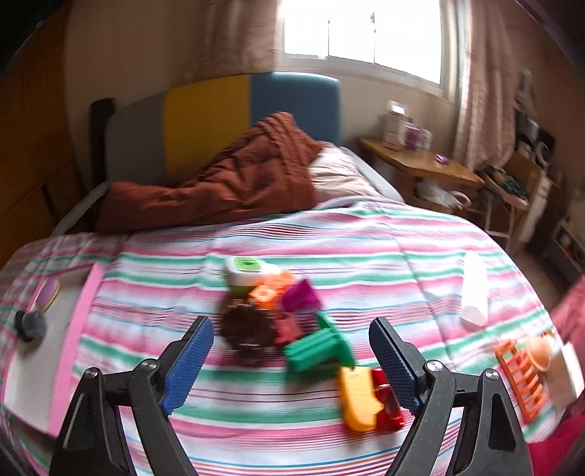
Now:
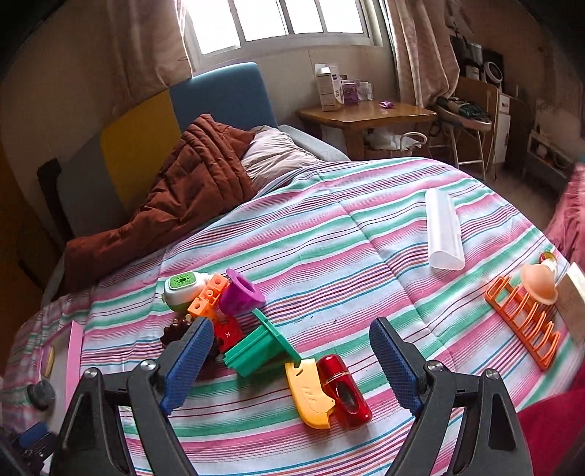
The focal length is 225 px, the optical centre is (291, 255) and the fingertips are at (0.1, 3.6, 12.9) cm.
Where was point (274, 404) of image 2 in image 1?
[319, 402]
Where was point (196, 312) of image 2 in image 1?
[260, 299]
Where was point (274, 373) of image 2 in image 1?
[324, 374]
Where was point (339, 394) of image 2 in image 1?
[385, 401]
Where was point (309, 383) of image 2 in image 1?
[363, 387]
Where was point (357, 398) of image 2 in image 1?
[398, 407]
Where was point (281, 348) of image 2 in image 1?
[342, 352]
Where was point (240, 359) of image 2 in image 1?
[305, 353]
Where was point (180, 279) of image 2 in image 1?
[245, 262]
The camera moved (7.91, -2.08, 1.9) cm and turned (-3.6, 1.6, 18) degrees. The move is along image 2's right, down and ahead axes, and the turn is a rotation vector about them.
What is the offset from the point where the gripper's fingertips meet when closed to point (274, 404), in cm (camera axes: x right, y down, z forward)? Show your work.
In image 1: (319, 402)
Lens distortion: too large to triangulate
Estimated depth ~ 17.7 cm
Right of the camera ~ -1.5 cm
Down from the camera ~ 13.8 cm
Offset = (right, down, depth) - fingertips = (-1.5, 13.8, 17.7) - (0.1, 3.6, 12.9) = (-1.6, 10.2, 4.8) cm
Is that point where the fingertips would close? no
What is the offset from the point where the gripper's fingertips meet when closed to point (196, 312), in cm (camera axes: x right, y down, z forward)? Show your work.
In image 1: (260, 299)
Lens distortion: too large to triangulate
Estimated depth ~ 22.7 cm
Right of the camera ~ -10.4 cm
Down from the camera ~ 6.2 cm
Offset = (right, down, depth) - fingertips = (-10.4, 6.2, 22.7) - (0.1, 3.6, 12.9) = (-10.5, 2.6, 9.8) cm
Is that point where the fingertips would close? no
